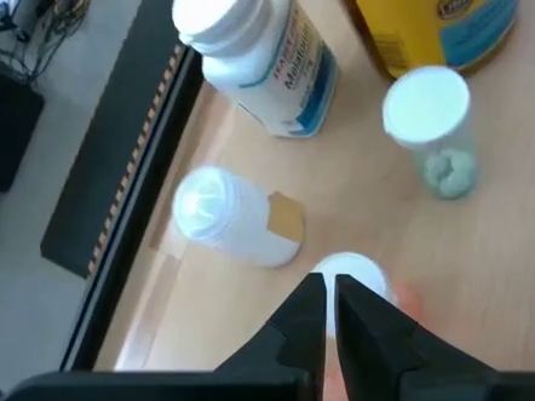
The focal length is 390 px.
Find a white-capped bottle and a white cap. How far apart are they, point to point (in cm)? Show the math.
White-capped bottle: pixel (268, 58), depth: about 16.6 cm
White cap: pixel (426, 104), depth: about 12.5 cm
Difference across the image: about 6.2 cm
Depth difference = 16.6 - 12.5 = 4.1 cm
Distance = sqrt(difference across the image^2 + depth difference^2) = sqrt(6.2^2 + 4.1^2) = 7.4 cm
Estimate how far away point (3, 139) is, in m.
2.231
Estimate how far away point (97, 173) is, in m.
1.867
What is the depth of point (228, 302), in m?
0.215
